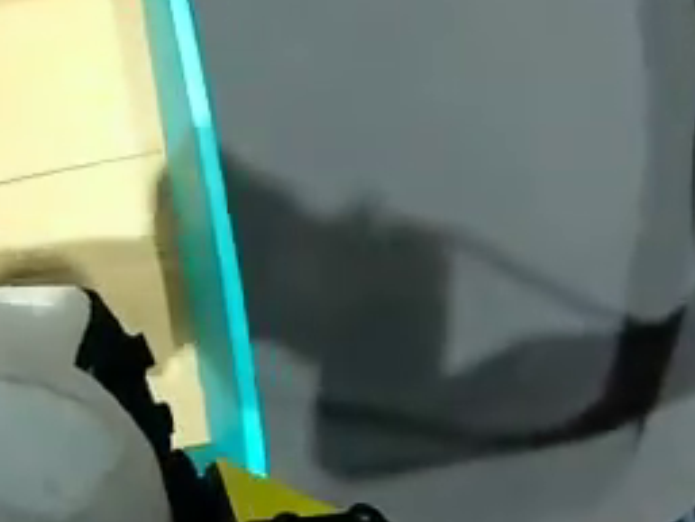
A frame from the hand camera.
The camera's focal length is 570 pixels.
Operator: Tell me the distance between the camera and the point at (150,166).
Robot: 358 mm
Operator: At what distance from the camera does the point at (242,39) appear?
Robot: 377 mm
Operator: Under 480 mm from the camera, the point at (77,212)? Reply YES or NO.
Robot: YES
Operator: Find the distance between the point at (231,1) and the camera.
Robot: 372 mm
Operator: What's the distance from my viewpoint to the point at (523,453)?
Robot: 492 mm
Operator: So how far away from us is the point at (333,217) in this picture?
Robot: 410 mm
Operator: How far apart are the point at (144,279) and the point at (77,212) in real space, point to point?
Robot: 65 mm
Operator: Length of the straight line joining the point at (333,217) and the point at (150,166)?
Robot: 134 mm
